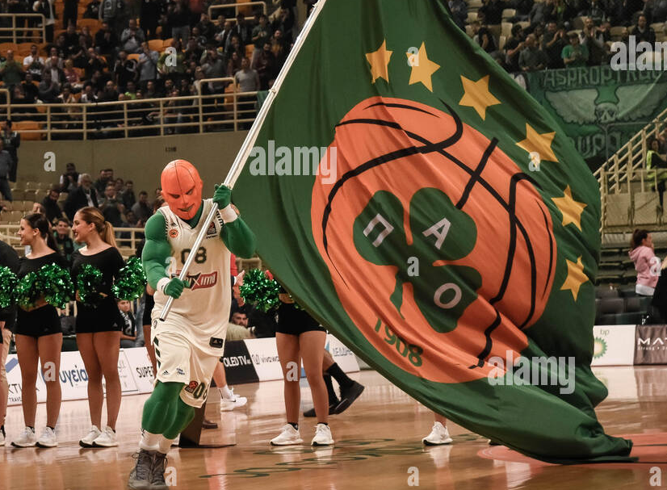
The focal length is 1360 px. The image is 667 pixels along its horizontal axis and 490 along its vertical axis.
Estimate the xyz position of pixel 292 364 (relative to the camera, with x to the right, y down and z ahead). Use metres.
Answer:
(-0.33, 0.96, 11.02)

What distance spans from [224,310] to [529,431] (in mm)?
2060

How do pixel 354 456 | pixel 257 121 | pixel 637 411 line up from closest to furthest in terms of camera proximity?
pixel 257 121, pixel 354 456, pixel 637 411

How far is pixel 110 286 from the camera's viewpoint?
1112cm

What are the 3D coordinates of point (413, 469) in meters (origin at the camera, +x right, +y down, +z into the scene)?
(0.54, 1.52, 9.31)

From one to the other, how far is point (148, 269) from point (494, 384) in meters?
2.32

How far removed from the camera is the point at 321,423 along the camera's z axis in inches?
433

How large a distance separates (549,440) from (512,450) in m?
0.77

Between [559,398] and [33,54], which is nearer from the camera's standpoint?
[559,398]

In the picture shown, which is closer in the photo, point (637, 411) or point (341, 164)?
point (341, 164)

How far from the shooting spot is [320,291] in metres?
8.85

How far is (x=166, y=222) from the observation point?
28.4 ft

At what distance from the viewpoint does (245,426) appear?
12.9m

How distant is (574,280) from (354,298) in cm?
161

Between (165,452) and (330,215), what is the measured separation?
1.94 meters

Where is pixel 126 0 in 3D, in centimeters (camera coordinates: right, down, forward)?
(-482, -569, 3143)

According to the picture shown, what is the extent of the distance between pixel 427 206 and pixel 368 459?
77.0 inches

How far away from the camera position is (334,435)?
39.0 feet

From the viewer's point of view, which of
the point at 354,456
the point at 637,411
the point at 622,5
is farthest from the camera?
the point at 622,5

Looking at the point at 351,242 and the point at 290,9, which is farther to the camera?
the point at 290,9

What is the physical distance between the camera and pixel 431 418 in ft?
43.3

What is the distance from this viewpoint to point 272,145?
8.99m

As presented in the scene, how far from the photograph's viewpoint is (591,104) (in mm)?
24030
